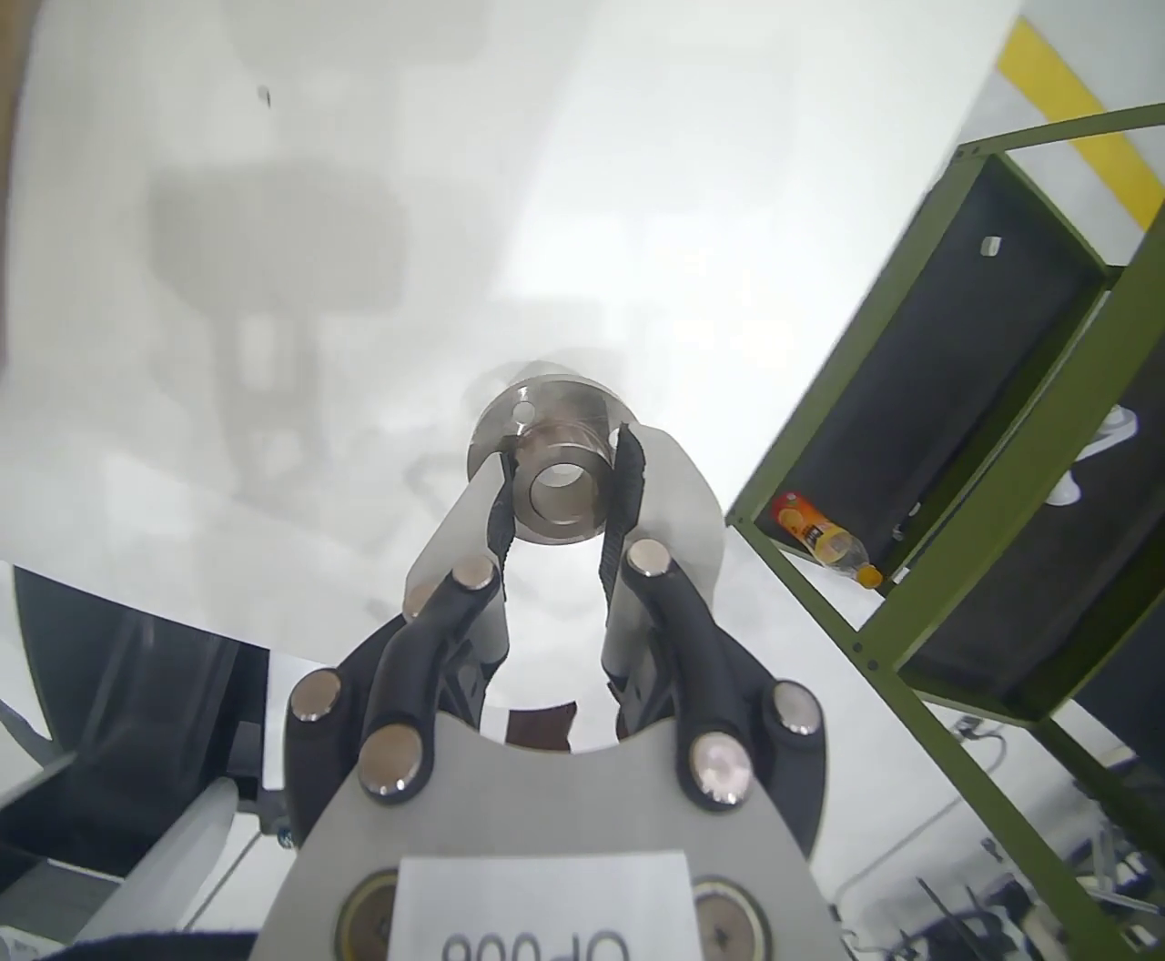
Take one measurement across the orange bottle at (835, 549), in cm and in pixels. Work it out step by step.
Real size ≈ 20.4 cm
Edges: (772, 500), (879, 583)
Size in pixels = √((879 - 772)² + (583 - 500)²) = 135 px
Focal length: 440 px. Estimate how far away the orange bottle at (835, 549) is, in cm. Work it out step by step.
Depth = focal length · real size / size in pixels = 440 · 20.4 / 135 = 66.5 cm
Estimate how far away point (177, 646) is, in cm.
55.7
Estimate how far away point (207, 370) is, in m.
0.138
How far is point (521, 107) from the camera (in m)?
0.116
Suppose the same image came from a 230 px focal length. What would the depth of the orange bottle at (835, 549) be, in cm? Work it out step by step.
Depth = focal length · real size / size in pixels = 230 · 20.4 / 135 = 34.8 cm
